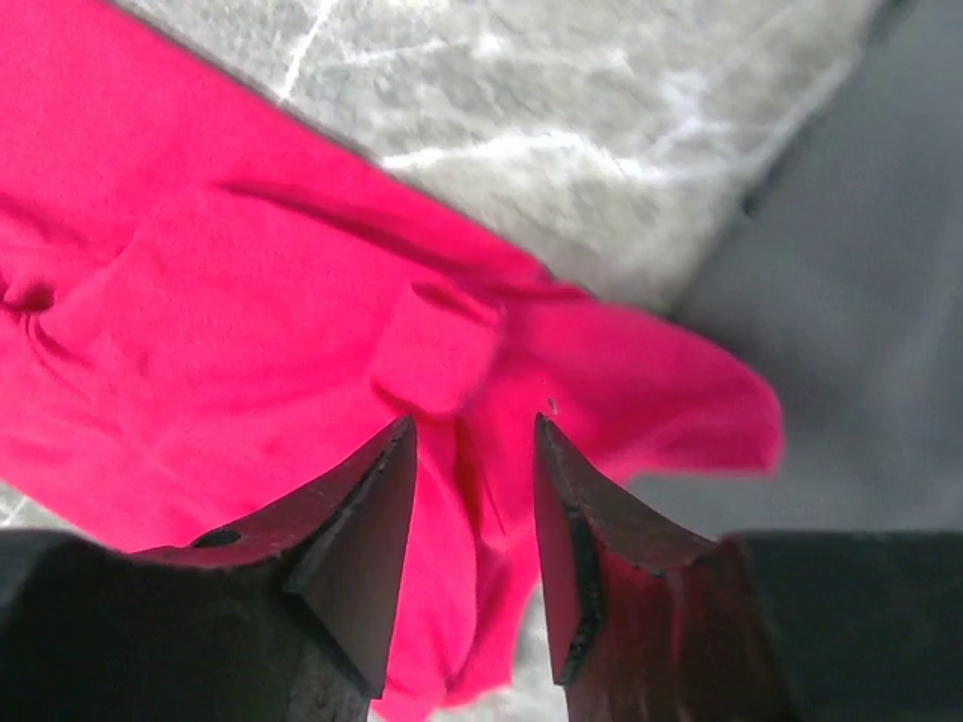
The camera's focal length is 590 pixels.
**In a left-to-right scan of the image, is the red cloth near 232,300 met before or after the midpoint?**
Before.

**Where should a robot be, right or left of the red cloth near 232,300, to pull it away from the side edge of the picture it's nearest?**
Right.

